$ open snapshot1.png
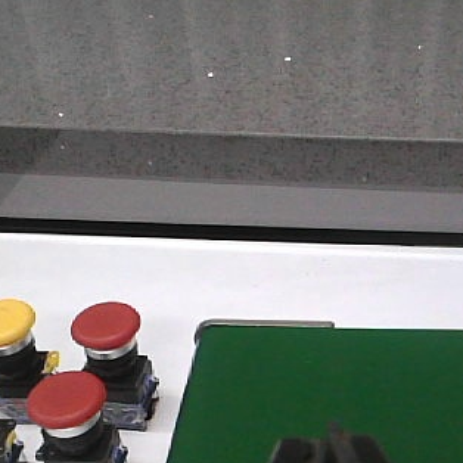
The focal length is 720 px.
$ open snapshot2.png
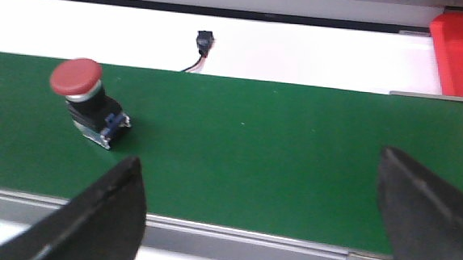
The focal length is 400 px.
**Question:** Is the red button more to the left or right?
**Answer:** Left

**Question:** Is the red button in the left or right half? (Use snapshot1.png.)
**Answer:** Left

